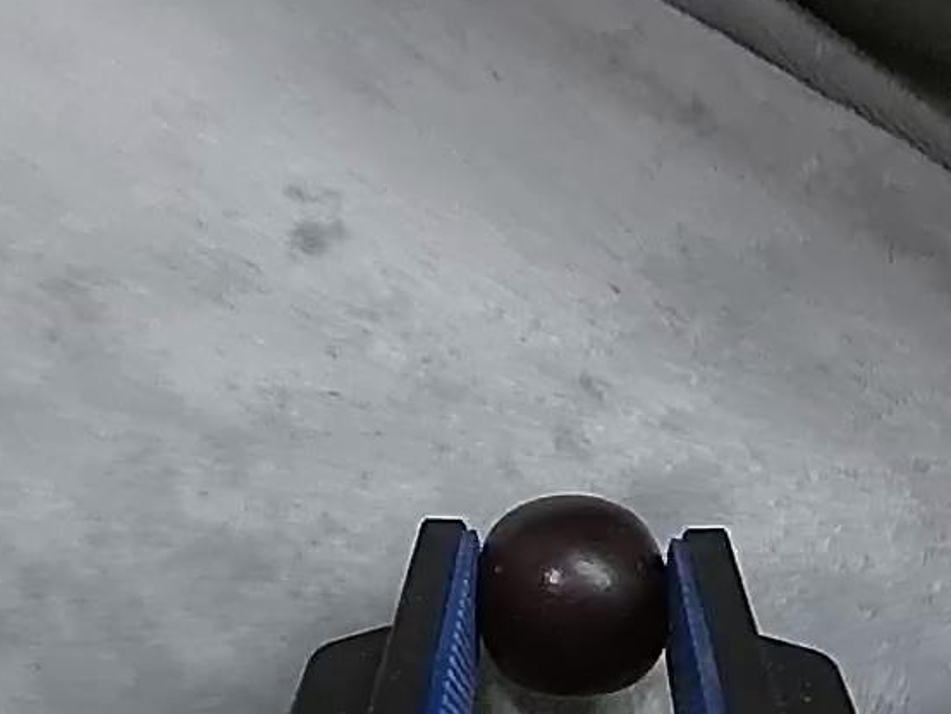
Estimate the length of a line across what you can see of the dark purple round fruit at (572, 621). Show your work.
Actual span ≈ 2.5 cm
Opposite edges: (572, 494), (572, 699)
Span in pixels = 699 - 494 = 205 px
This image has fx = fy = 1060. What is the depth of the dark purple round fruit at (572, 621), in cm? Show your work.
Depth = focal length × actual span / span in pixels = 1060 × 2.5 / 205 = 12.9 cm
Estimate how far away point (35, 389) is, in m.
0.154
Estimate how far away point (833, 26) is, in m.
0.211
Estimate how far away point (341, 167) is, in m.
0.183
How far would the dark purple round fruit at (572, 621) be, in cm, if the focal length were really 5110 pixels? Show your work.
Depth = focal length × actual span / span in pixels = 5110 × 2.5 / 205 = 62.3 cm
